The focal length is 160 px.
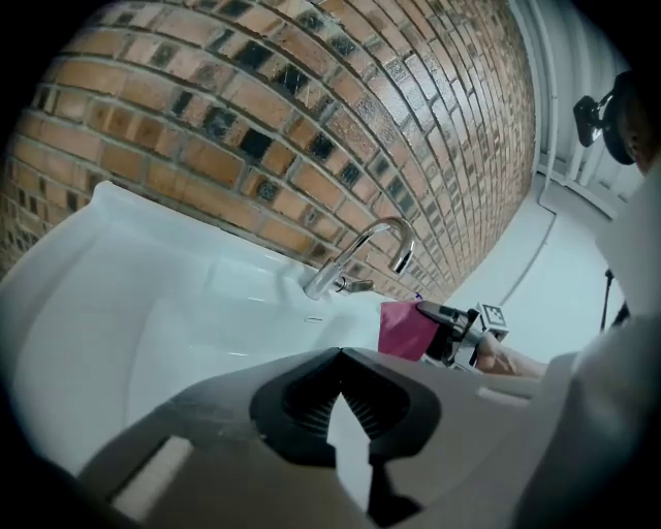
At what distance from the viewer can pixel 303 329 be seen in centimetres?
32.8

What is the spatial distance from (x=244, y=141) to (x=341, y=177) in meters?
0.199

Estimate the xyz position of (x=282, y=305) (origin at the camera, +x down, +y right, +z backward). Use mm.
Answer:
(82, -109, -319)

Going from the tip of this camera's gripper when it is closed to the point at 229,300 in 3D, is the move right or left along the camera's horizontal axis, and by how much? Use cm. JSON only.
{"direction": "left", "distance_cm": 19.4}

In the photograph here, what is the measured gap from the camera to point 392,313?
32.3 centimetres

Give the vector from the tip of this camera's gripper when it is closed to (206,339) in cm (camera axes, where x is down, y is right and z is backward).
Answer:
(6.3, -21.2, -8.6)

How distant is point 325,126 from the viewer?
8.95 inches

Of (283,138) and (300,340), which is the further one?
(300,340)

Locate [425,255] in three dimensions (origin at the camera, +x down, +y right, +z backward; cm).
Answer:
(-4.9, 39.7, -61.9)

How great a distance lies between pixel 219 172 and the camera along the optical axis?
214 mm

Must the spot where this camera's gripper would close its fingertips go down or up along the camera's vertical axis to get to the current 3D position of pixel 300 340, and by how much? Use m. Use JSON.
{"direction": "down", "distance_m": 0.105}

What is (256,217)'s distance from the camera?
297 mm

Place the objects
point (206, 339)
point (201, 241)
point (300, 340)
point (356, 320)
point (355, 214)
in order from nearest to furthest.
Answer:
1. point (206, 339)
2. point (201, 241)
3. point (300, 340)
4. point (355, 214)
5. point (356, 320)

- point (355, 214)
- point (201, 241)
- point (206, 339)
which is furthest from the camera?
point (355, 214)

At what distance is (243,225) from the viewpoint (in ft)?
0.971

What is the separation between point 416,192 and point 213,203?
51.0 centimetres

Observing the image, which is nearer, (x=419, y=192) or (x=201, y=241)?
(x=201, y=241)

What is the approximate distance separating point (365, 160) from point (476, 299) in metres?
1.348

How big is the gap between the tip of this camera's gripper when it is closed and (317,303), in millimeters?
285

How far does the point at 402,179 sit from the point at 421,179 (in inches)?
3.04

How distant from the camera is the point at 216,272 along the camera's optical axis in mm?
247

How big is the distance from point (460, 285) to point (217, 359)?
1.547 meters

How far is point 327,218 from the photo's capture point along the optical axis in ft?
1.191

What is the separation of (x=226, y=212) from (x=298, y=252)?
192mm

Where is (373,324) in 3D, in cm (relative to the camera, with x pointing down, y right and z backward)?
(20.4, 14.0, -52.0)

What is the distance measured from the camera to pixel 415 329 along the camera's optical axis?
11.34 inches

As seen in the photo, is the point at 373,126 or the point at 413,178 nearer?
the point at 373,126
